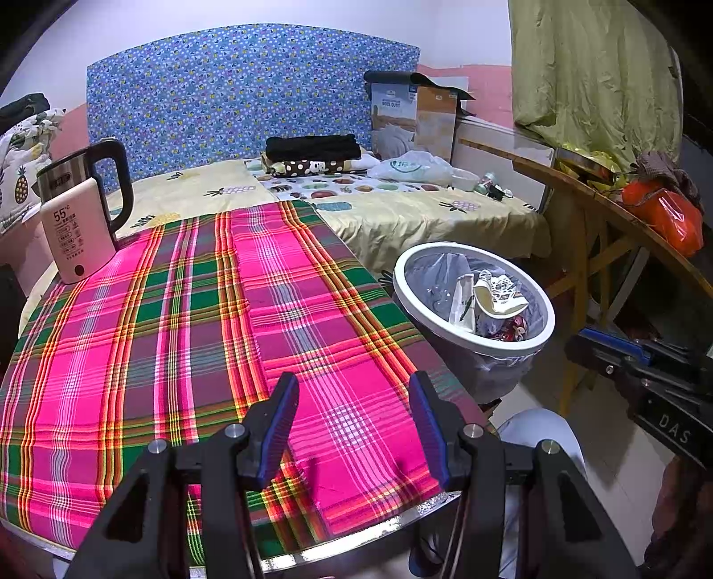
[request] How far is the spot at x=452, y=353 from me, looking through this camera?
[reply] 0.281 m
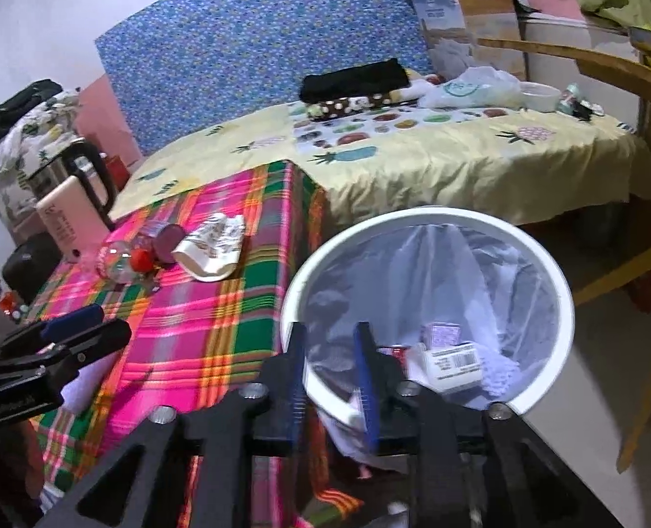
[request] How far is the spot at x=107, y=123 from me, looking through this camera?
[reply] 1.186 m
